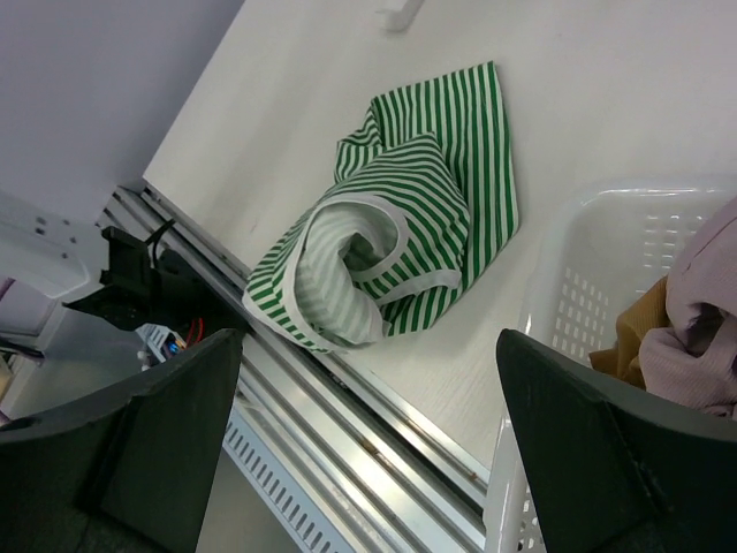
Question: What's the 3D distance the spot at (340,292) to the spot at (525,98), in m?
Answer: About 0.258 m, straight-line.

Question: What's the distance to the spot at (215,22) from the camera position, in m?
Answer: Roughly 0.710 m.

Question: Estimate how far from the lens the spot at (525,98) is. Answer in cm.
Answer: That's 40.7 cm.

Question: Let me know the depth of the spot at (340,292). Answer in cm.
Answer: It's about 30.4 cm away.

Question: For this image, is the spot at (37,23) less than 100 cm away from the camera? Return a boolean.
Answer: true

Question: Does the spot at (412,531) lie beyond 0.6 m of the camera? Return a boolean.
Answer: false

